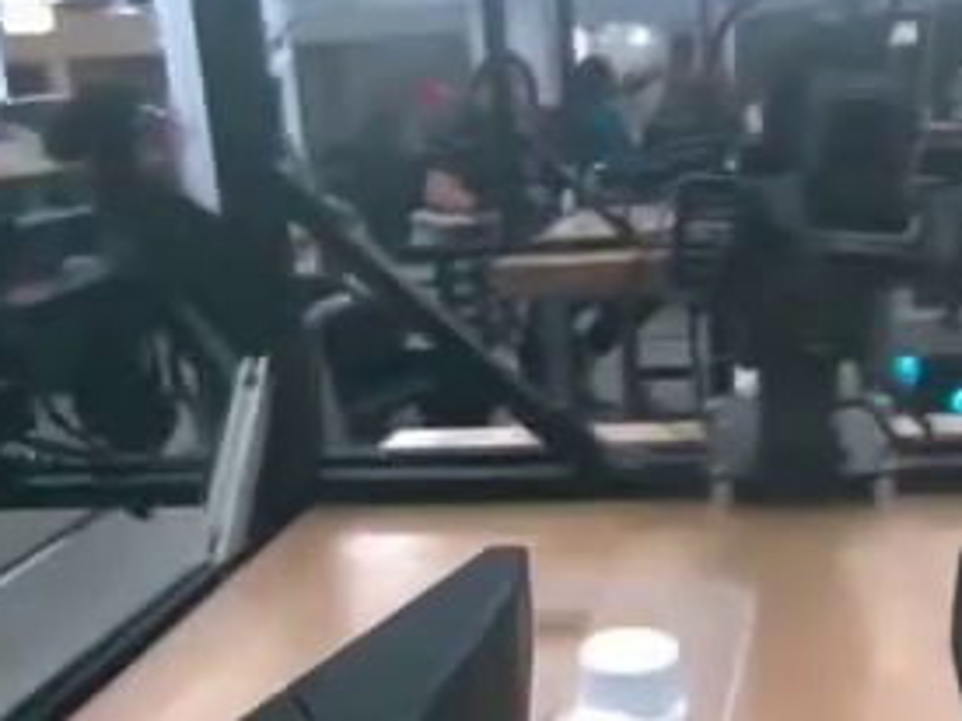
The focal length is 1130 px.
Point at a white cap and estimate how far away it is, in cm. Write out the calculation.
Position in the image: (631, 656)
Opposite edges: (582, 673), (680, 673)
Size in the image = 680 - 582 = 98 px
Actual size: about 3.3 cm
Depth = focal length * actual size / size in the image = 1130 * 3.3 / 98 = 38.1 cm
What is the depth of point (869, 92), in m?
0.60
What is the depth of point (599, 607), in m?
0.63
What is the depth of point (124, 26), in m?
4.63
